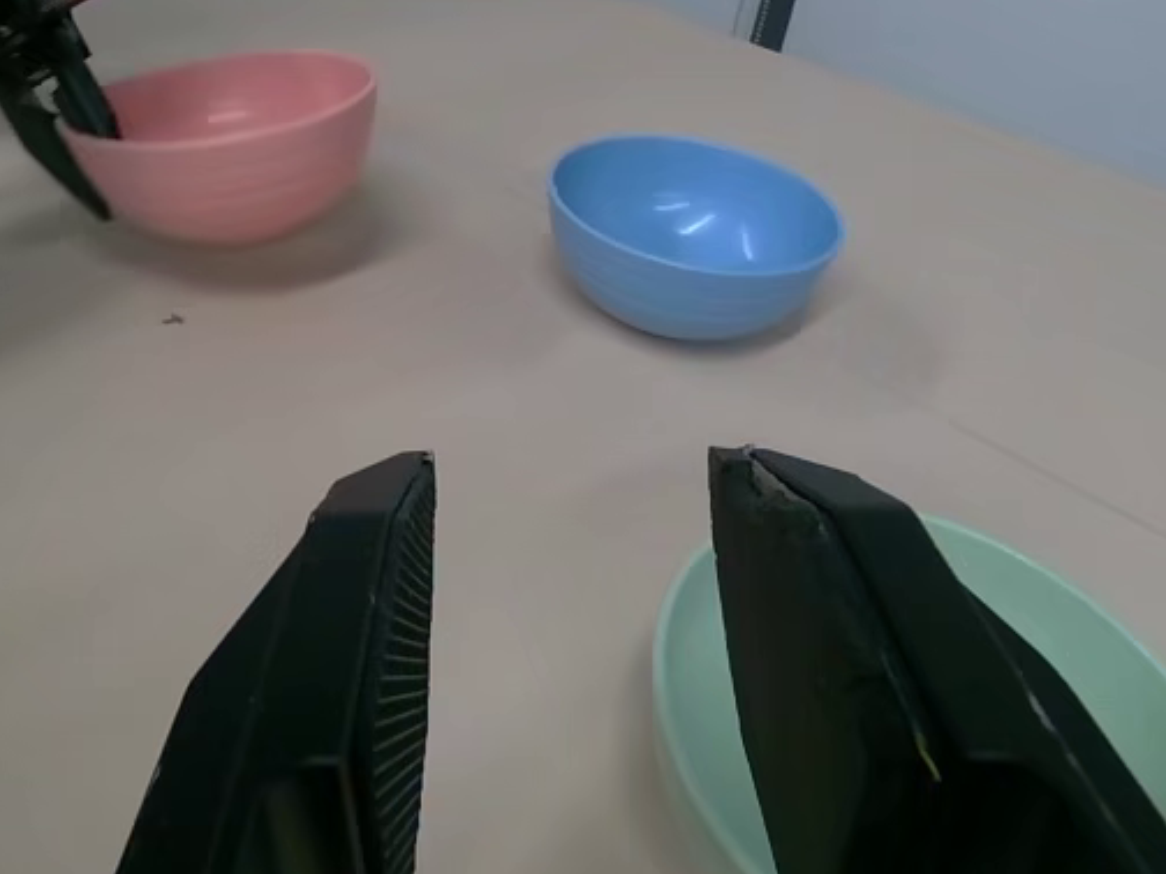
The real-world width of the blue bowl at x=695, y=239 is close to 12.6 centimetres.
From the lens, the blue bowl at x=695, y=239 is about 44.9 centimetres away.
